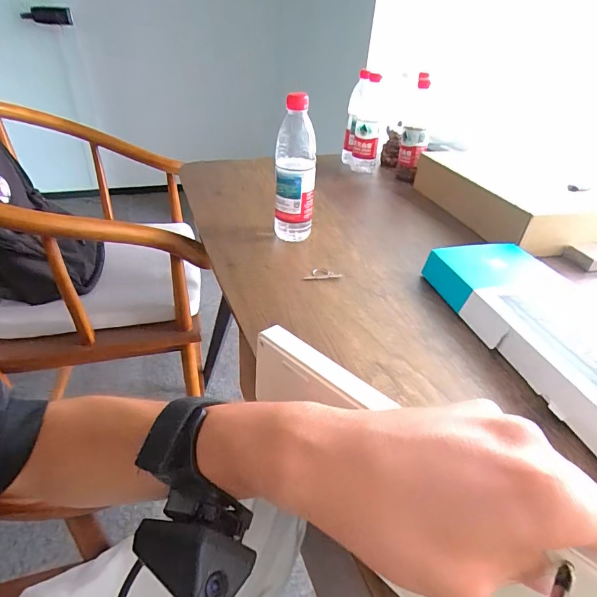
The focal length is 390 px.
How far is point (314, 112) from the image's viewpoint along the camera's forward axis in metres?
0.90

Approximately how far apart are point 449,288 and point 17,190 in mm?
1044

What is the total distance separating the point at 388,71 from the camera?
1.02 metres

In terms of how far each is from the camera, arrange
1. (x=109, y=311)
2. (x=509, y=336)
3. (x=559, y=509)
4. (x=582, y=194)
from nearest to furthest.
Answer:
(x=559, y=509) → (x=509, y=336) → (x=109, y=311) → (x=582, y=194)

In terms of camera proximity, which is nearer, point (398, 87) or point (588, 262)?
point (588, 262)

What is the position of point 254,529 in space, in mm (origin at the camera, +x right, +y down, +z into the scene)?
(-53, 276, 468)

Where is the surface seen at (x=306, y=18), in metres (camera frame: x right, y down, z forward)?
(0.011, -0.378, 0.529)

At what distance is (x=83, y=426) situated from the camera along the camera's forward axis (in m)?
0.25

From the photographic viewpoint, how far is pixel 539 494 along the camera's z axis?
0.435ft

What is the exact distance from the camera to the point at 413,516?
13.7cm

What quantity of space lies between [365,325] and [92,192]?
7.983ft

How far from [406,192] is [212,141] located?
0.51 metres

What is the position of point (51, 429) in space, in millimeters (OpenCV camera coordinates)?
(-159, 84, 252)

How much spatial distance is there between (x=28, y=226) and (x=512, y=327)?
2.428ft

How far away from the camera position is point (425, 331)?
0.51 metres

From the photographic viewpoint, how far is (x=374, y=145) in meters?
1.02

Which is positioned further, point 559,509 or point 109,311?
point 109,311

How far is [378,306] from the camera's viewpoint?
549 mm

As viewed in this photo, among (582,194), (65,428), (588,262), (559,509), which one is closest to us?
(559,509)

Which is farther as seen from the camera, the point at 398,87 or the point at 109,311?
the point at 398,87

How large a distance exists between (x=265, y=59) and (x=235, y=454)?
0.53 metres

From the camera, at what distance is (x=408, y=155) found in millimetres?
963

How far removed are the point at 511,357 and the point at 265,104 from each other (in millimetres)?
641
